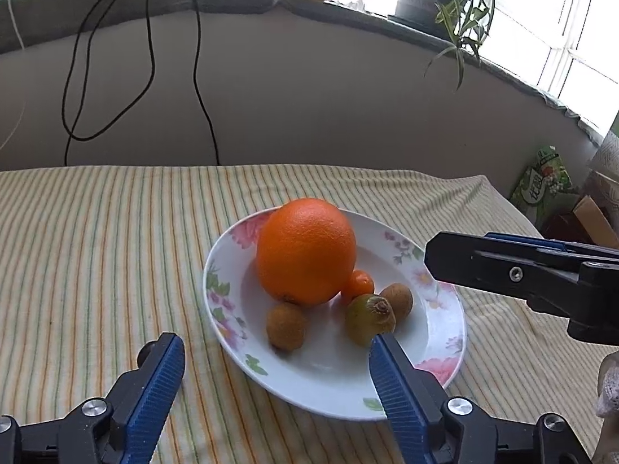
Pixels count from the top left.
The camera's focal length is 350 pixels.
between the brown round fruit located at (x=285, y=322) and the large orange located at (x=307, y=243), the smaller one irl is the brown round fruit.
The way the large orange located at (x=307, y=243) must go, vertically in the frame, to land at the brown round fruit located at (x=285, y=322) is down.
